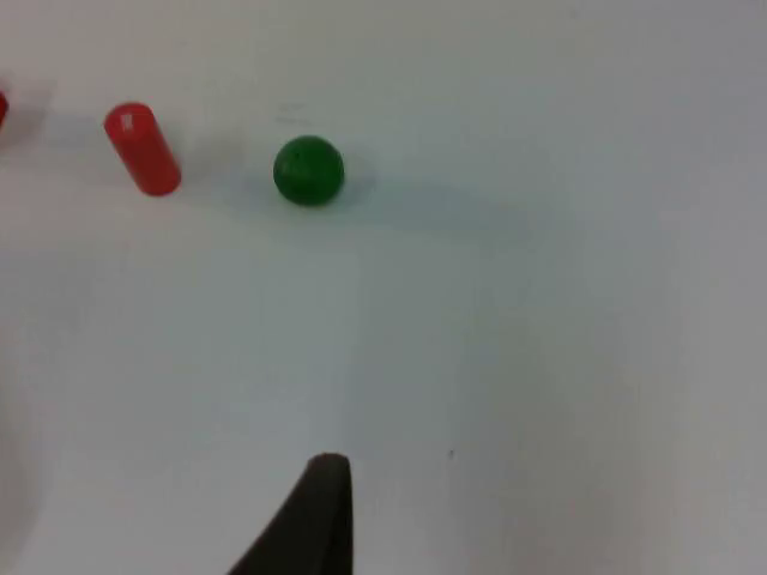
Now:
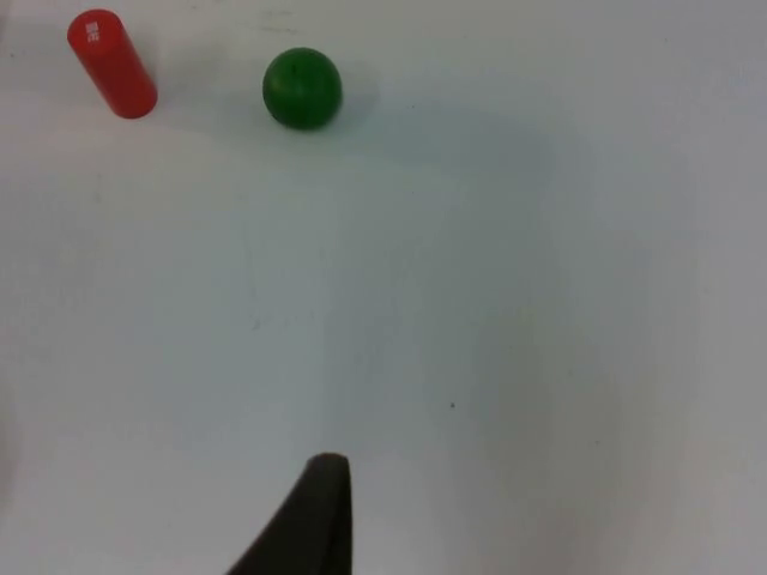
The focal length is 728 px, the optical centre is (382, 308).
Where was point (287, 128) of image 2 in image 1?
[295, 205]
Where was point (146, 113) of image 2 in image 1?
[170, 191]
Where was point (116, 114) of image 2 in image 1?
[143, 191]
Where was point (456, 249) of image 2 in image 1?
[446, 312]
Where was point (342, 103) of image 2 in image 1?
[344, 183]
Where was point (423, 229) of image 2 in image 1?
[416, 294]
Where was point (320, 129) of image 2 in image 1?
[325, 206]
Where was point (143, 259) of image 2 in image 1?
[162, 320]
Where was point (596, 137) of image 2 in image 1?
[573, 214]
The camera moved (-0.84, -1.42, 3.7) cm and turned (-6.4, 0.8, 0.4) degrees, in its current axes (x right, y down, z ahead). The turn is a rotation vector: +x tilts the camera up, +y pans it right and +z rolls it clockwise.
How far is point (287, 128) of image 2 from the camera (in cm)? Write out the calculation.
Same point in image 1: (295, 205)
Lens distortion: small
With the camera's turn undone = (295, 205) rotated by (6.4, -0.8, -0.4) degrees = (282, 121)
Parallax in y = 121 - 128 = -7 px, too small to triangulate
Depth ~ 42.9 cm
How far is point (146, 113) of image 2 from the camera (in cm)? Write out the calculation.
Same point in image 1: (170, 191)
Lens distortion: small
With the camera's turn undone = (170, 191) rotated by (6.4, -0.8, -0.4) degrees = (152, 107)
Parallax in x = 152 - 146 = 6 px, too small to triangulate
Depth ~ 43.5 cm
